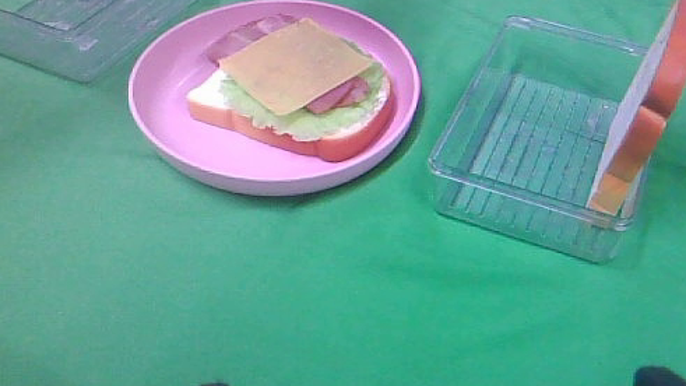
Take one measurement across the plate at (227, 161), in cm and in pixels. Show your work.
Physical span ≈ 20.2 cm
Opposite edges: (129, 97), (418, 97)
Apparent span = 418 - 129 = 289 px
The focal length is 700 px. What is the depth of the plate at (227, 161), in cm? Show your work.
Distance from the camera = focal length · physical span / apparent span = 700 · 20.2 / 289 = 48.9 cm
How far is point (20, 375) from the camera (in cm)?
37.7
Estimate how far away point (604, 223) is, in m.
0.422
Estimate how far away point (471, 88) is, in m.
0.502
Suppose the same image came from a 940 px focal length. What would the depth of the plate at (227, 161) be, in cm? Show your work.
Distance from the camera = focal length · physical span / apparent span = 940 · 20.2 / 289 = 65.7 cm
